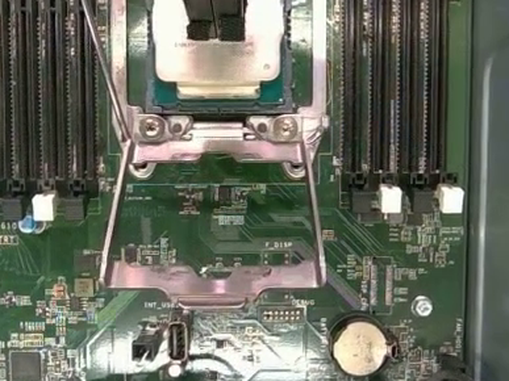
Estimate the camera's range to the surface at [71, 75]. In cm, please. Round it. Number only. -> 18
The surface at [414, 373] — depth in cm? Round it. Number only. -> 19
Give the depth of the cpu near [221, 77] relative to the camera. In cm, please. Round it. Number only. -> 18
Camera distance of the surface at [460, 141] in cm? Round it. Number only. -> 19
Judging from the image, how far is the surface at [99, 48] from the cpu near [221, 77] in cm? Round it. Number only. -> 4
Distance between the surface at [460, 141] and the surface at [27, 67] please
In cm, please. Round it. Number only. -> 16
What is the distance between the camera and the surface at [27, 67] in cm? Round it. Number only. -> 18
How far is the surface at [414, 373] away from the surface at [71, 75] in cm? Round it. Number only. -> 17
